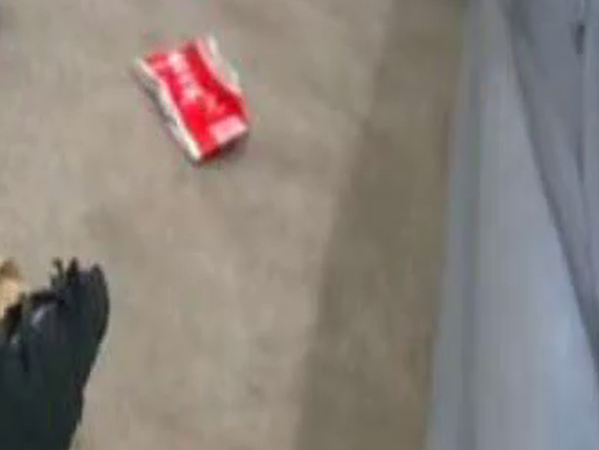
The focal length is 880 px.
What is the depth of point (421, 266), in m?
1.009
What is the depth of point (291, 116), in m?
1.121
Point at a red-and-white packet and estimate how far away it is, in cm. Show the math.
Location: (192, 80)
Edges: (165, 115), (236, 72)
Size in pixels = √((236 − 165)² + (115 − 72)²) = 83 px
Physical size ≈ 8.9 cm
Distance from the camera = focal length × physical size / size in pixels = 880 × 8.9 / 83 = 94.4 cm
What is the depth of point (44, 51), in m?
0.999
